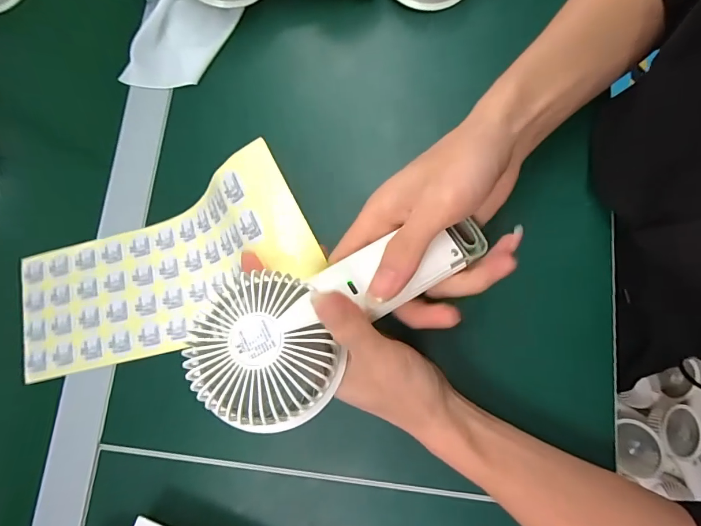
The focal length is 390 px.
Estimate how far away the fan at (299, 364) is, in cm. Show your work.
Edge pixels: (246, 432), (469, 218)
Real size ≈ 17.7 cm
Size in the image = √((469 − 246)² + (432 − 218)²) = 309 px
Distance from the camera = focal length × real size / size in the image = 390 × 17.7 / 309 = 22.3 cm
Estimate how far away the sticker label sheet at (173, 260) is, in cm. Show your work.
Edge pixels: (23, 356), (302, 211)
Real size ≈ 24.6 cm
Size in the image = √((302 − 23)² + (356 − 211)²) = 314 px
Distance from the camera = focal length × real size / size in the image = 390 × 24.6 / 314 = 30.6 cm
